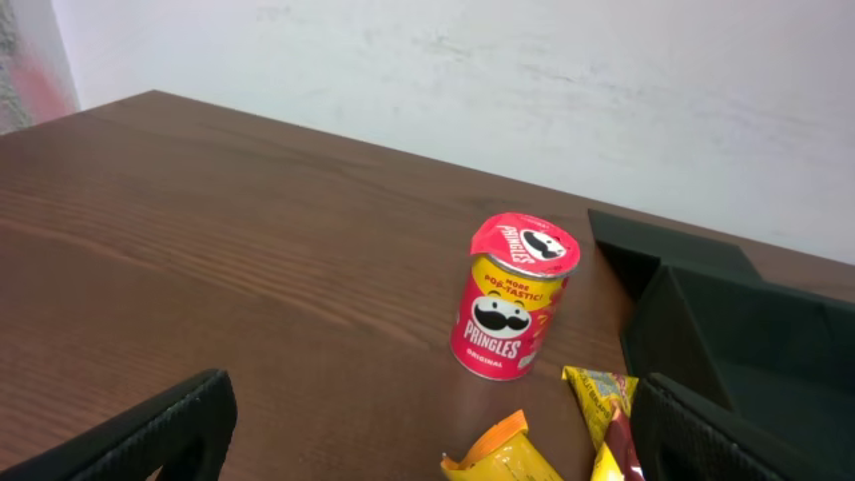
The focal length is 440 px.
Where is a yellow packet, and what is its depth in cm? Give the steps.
Pixel: (604, 389)
Edge pixels: (590, 436), (601, 371)
Size in the image = sqrt((601 - 590)**2 + (436 - 371)**2) = 66 px
Actual size ~ 4.3 cm
Distance from the camera = focal length * actual size / size in the image = 440 * 4.3 / 66 = 28.7 cm
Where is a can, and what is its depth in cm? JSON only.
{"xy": [524, 253], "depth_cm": 27.4}
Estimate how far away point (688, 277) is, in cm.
32.4
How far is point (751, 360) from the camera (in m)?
0.351
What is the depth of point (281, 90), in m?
0.650
